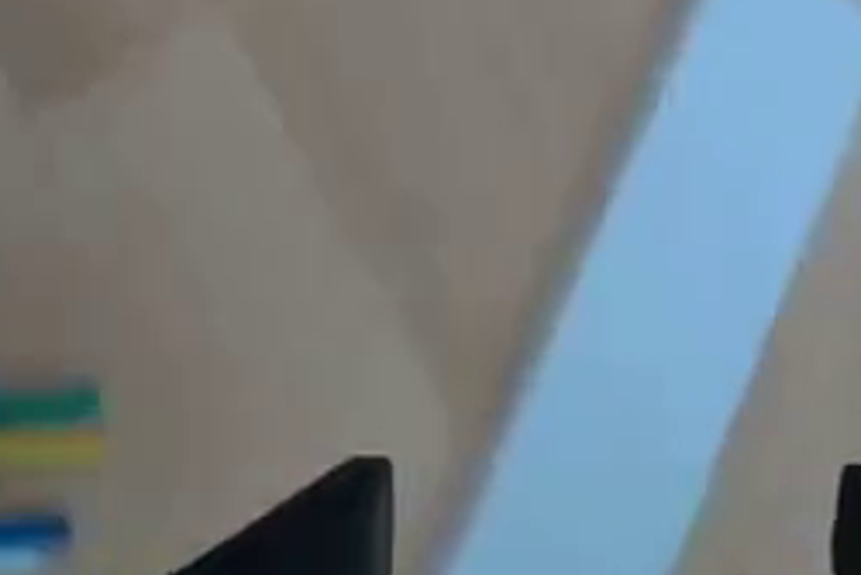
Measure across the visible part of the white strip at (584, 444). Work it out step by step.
Physical size ~ 5.0 cm
Opposite edges: (511, 412), (704, 496)
Size in the image = sqrt((704 - 511)**2 + (496 - 412)**2) = 210 px
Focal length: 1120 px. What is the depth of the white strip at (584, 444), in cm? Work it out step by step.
Depth = focal length * physical size / size in the image = 1120 * 5.0 / 210 = 26.7 cm
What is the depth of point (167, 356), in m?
0.223
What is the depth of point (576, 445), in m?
0.250
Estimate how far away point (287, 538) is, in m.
0.085
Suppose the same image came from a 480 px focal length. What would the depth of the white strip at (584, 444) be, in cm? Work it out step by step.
Depth = focal length * physical size / size in the image = 480 * 5.0 / 210 = 11.4 cm
